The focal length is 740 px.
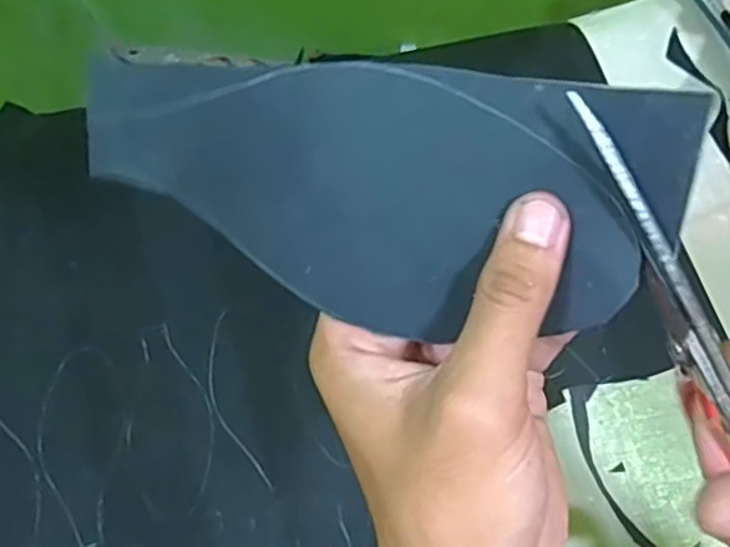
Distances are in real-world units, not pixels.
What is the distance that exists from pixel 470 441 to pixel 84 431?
0.573 m

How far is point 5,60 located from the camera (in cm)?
127.9

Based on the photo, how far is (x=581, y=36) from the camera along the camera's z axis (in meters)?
0.785

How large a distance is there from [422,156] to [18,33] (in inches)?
51.05

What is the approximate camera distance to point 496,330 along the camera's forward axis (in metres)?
0.194

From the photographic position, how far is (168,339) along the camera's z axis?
0.703 metres

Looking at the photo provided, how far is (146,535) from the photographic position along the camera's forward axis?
2.131ft

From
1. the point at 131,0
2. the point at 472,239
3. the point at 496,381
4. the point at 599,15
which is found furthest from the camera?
the point at 131,0

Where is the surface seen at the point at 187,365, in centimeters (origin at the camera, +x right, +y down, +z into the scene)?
(-16.5, 8.6, 69.4)

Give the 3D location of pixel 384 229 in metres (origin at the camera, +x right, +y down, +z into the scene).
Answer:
(0.006, -0.013, 0.226)

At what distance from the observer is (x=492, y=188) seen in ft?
0.703

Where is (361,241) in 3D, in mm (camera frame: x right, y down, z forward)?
(-1, -10, 227)

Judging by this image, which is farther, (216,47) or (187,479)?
(216,47)

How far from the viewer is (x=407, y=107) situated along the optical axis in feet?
0.705

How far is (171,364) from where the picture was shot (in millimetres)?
694

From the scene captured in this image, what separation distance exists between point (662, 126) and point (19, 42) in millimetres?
1363

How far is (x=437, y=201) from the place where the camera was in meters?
0.220

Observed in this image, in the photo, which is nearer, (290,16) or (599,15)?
(599,15)

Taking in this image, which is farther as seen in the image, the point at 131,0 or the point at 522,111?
the point at 131,0

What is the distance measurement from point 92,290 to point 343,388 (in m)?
0.554

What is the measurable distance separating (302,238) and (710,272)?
0.590m

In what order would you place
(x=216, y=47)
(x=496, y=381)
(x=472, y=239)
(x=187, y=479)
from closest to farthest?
1. (x=496, y=381)
2. (x=472, y=239)
3. (x=187, y=479)
4. (x=216, y=47)

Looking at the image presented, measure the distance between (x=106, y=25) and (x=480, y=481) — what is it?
61.90 inches
